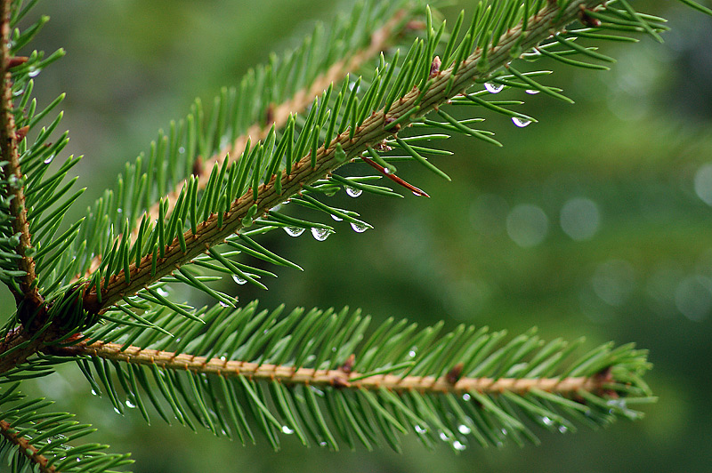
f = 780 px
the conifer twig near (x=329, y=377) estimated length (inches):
4.4
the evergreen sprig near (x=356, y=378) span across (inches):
1.1
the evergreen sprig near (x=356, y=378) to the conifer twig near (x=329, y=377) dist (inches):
0.2
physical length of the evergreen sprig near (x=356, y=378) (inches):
5.0
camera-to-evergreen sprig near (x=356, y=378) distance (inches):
6.3
